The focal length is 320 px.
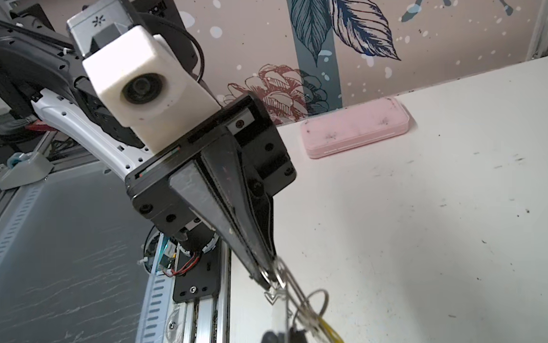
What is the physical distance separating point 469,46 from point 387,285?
0.56m

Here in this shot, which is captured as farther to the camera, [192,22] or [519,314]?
[192,22]

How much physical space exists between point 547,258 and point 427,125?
11.10 inches

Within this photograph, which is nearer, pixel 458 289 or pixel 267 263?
pixel 267 263

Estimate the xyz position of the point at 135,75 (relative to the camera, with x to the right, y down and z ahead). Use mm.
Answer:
(-58, -38, 137)

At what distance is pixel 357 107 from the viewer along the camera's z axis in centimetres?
65.7

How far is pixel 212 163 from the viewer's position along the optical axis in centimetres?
18.8

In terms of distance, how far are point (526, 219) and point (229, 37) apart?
59.1 cm

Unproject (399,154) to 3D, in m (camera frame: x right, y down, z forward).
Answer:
(0.230, -0.031, 0.581)

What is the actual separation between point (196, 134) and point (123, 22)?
0.08 m

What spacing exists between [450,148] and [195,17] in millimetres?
531

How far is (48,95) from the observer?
422mm

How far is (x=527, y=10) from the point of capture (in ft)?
2.15

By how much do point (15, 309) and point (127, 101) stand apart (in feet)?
1.99

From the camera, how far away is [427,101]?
65.2 centimetres

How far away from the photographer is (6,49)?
1.202 feet

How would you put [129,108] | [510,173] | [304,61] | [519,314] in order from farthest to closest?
[304,61] > [510,173] > [519,314] > [129,108]

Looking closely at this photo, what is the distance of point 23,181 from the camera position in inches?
31.74

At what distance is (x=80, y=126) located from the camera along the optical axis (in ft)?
1.41

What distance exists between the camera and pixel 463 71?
741mm

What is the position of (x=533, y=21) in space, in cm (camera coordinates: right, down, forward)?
(56.5, -30.5, 67.3)

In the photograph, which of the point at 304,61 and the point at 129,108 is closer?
the point at 129,108

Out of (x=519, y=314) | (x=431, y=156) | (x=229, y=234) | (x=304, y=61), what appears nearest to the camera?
(x=229, y=234)
